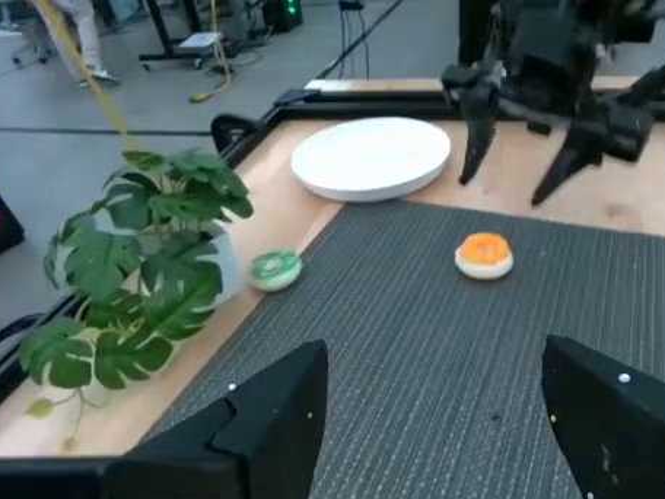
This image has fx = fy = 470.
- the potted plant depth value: 33.0 centimetres
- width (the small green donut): 4.7 centimetres
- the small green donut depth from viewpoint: 42.8 centimetres
